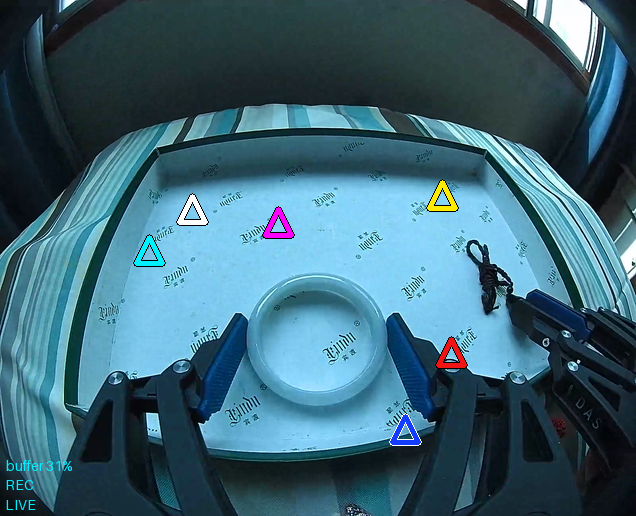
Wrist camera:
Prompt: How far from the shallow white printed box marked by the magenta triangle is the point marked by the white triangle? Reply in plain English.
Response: Estimated: 7.4 cm.

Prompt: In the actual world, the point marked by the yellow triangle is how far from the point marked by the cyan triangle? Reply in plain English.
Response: About 25.2 cm, straight-line.

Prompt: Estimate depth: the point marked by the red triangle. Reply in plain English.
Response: Somewhere near 12.1 cm.

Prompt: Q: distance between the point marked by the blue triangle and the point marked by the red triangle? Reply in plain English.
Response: I get 5.2 cm.

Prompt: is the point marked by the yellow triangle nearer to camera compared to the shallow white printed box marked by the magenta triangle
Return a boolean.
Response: False

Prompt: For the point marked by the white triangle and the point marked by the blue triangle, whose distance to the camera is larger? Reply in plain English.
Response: The point marked by the white triangle is further away.

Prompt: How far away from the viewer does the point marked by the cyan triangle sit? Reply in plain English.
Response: It's roughly 15.1 cm from the lens.

